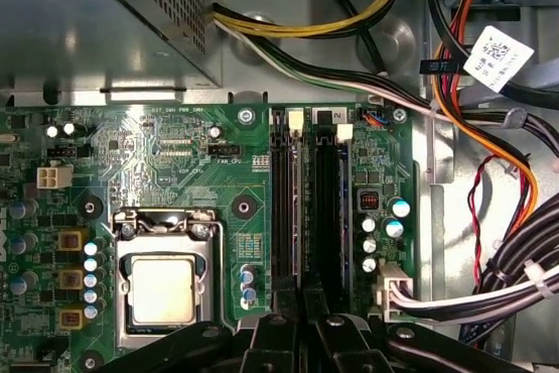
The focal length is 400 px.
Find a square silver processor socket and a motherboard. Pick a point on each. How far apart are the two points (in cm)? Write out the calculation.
Square silver processor socket: pixel (161, 297), depth ≈ 18.4 cm
Motherboard: pixel (115, 227), depth ≈ 18.8 cm
Gap across the image ≈ 3.9 cm
Depth gap = 18.8 − 18.4 = 0.4 cm
Distance = √(gap across the image² + depth gap²) = √(3.9² + 0.4²) = 3.9 cm
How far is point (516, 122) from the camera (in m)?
0.16
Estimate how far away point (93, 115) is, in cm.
19.4
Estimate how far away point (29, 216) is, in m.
0.19
